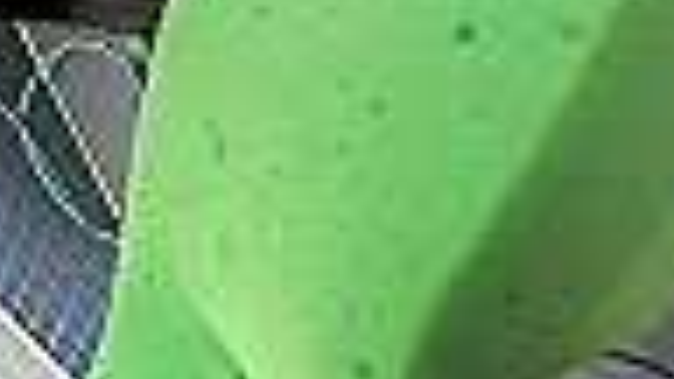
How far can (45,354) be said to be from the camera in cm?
105.0

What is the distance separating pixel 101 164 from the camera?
0.54m

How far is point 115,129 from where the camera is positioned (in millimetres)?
530

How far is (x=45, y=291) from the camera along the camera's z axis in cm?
100.6

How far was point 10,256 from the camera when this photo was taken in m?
1.01

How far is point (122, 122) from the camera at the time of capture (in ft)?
1.73

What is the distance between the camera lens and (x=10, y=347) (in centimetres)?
102.1
